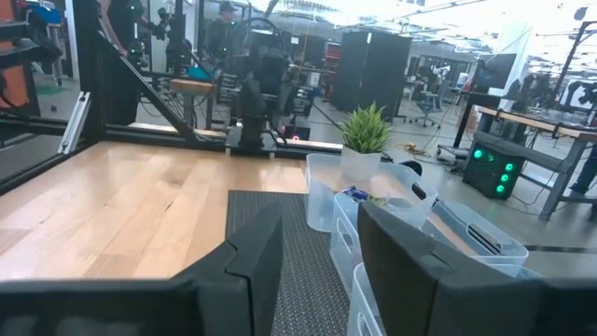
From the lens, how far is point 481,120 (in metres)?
3.781

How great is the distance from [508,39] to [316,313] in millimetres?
4497

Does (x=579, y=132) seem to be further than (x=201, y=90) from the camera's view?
Yes

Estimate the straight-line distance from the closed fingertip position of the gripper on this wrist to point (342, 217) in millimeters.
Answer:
257

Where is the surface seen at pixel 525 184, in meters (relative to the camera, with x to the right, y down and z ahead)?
(2.510, 0.206, 3.291)

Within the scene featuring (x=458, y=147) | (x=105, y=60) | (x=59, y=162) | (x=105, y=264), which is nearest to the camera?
(x=105, y=264)

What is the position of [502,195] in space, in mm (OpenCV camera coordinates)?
(2146, 314, 3140)

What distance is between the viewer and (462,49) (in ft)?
14.438

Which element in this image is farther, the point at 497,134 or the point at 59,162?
the point at 497,134

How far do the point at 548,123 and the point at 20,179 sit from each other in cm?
361.1

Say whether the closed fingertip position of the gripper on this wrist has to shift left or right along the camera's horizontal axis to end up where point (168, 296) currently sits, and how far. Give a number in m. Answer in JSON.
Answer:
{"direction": "left", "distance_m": 0.025}

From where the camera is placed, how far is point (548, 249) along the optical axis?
2.258m

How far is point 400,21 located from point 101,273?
4986 mm

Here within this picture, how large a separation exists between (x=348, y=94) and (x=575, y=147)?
3133 millimetres

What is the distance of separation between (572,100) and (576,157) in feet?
2.547

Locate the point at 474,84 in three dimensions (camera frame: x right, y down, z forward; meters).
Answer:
(2.269, -1.045, 3.850)

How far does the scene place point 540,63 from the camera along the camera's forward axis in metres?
3.335

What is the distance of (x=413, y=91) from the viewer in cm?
476.6

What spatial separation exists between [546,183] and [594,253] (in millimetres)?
842

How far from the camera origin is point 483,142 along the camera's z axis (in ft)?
10.965

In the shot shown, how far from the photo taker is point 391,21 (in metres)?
4.471

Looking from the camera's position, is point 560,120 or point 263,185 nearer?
point 263,185

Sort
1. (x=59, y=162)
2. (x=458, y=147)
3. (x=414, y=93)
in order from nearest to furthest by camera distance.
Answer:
(x=59, y=162) → (x=458, y=147) → (x=414, y=93)

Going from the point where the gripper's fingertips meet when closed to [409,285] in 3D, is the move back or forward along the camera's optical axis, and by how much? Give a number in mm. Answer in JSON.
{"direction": "back", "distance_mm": 37}

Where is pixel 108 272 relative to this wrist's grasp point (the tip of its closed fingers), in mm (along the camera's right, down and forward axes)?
(-213, 95, 209)

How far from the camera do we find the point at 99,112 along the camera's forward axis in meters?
0.676

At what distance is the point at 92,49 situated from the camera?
25.03 inches
